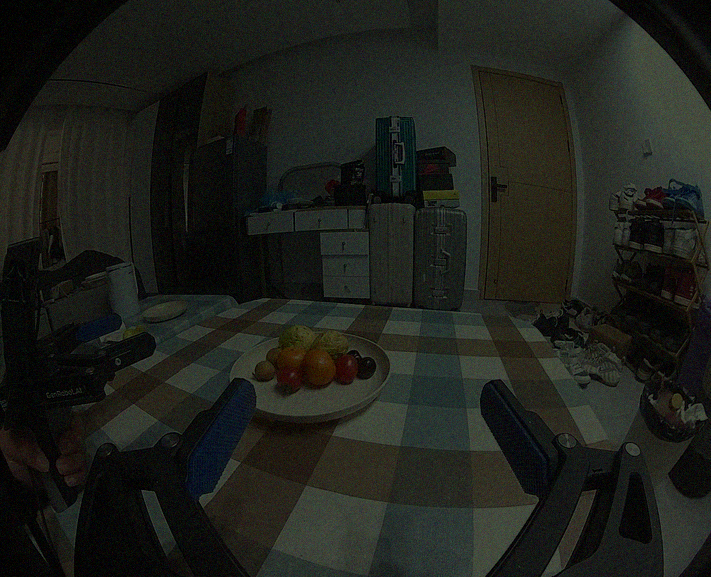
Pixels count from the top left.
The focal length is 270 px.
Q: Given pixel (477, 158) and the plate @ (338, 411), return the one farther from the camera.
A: pixel (477, 158)
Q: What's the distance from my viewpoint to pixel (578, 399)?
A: ~0.27 m
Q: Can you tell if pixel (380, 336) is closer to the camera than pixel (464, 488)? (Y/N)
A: N
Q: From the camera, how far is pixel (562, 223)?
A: ~2.50 m
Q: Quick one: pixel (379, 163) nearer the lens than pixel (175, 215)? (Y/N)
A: Y
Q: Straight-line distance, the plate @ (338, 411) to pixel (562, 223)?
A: ~3.38 m
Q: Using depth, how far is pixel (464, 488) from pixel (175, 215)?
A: ~3.45 m
